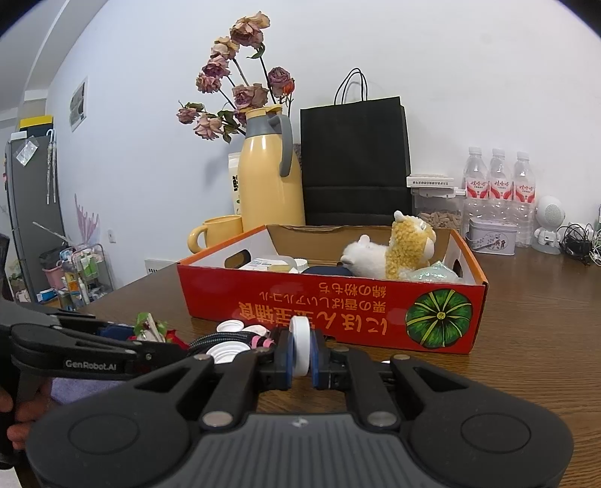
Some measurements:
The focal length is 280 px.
Find the real distance, not the image one, between the table seen at (526, 338) and the fuzzy plush toy seen at (391, 252). In inches, please. Digits only.
Answer:
8
Kindly provide the distance between the spot at (453, 233) and the printed cardboard box seen at (338, 308). In inches, please. Digits only.
Answer:
9
How much distance lies between the spot at (315, 202) and the spot at (517, 378), point to point (inches)? Digits only.
Answer:
22
how far is it the spot at (477, 210) to the spot at (230, 307)
In inches, please. Digits only.
Answer:
22
Depth-wise, how much farther is the fuzzy plush toy seen at (391, 252) than the table seen at (526, 338) (inches)? Digits only.
Answer:
5
How far away from the viewer does the printed cardboard box seen at (338, 308) sit (inches)? Digits only.
Answer:
10
From where this photo was taken, how far away is the spot at (477, 210) (inches)? Digits only.
Answer:
21
I'm trying to figure out if the spot at (517, 378) or the spot at (230, 307) is closer to the camera. Which?
Answer:
spot at (517, 378)
